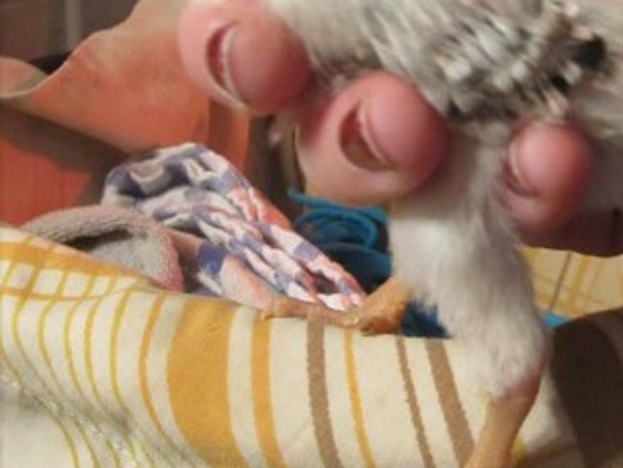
### Where along the depth axis is the patterned cloth at <228, 230>, counting from the camera in inches? Digits only.
18.8

